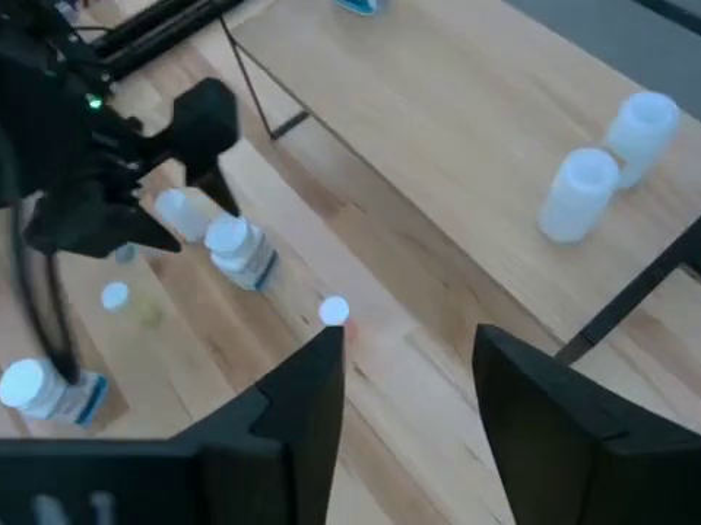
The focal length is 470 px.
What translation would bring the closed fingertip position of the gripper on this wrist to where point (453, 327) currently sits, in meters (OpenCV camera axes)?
(0.084, 0.042, 0.339)

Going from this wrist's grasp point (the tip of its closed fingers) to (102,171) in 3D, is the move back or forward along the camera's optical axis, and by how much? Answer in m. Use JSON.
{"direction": "forward", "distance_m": 0.179}

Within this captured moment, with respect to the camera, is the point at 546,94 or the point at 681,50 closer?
the point at 546,94

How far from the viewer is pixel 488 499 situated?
383 mm

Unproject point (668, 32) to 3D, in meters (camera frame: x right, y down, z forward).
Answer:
(1.054, -0.764, 1.534)

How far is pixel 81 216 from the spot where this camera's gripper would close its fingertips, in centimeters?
25.5

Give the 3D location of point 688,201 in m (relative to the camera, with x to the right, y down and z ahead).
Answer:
(0.226, -0.041, 0.309)

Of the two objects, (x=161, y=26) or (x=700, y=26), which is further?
(x=700, y=26)

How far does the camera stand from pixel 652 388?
15.72 inches

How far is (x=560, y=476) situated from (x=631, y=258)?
27.8cm

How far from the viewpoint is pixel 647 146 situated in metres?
0.278

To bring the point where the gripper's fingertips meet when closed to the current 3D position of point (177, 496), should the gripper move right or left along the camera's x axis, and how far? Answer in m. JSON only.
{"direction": "left", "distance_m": 0.027}

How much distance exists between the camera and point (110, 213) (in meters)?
0.290

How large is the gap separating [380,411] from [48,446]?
0.409 meters

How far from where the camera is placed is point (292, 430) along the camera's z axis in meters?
0.062

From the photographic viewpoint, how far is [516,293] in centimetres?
30.0

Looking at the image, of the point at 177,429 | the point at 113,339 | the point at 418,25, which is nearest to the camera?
the point at 418,25

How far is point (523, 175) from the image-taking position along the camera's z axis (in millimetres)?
335

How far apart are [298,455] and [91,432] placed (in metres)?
0.479

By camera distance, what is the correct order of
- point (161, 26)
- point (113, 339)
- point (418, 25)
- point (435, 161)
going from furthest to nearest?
point (161, 26)
point (113, 339)
point (418, 25)
point (435, 161)

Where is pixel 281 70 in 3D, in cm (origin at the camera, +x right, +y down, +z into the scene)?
(-6.0, -16.7, 41.5)

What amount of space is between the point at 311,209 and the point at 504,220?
253 mm

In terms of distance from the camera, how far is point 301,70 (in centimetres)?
41.2

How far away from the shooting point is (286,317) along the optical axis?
47.6cm

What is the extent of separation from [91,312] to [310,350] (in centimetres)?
49.9

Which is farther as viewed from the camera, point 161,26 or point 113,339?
point 161,26

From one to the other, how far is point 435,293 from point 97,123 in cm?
31.5
